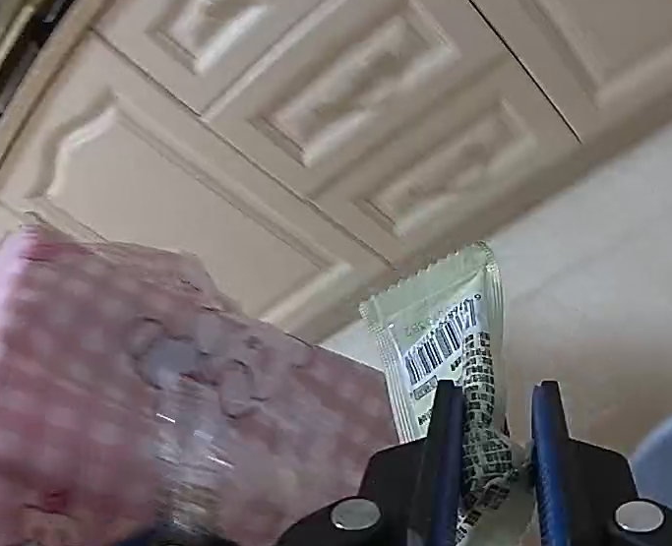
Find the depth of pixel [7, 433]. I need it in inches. 9.8 in.
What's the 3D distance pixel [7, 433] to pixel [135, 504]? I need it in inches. 2.8 in.
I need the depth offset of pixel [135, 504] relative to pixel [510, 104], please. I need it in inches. -23.3 in.
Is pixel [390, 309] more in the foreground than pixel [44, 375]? Yes.
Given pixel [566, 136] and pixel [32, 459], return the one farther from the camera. Pixel [566, 136].
